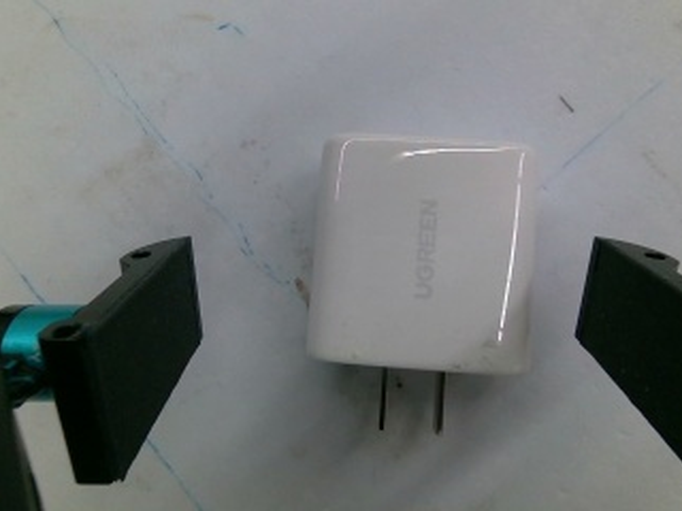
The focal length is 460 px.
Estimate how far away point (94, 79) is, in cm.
13.4
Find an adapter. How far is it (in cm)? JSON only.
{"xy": [427, 213], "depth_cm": 9.8}
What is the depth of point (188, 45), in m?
0.133
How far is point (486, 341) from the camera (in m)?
0.095
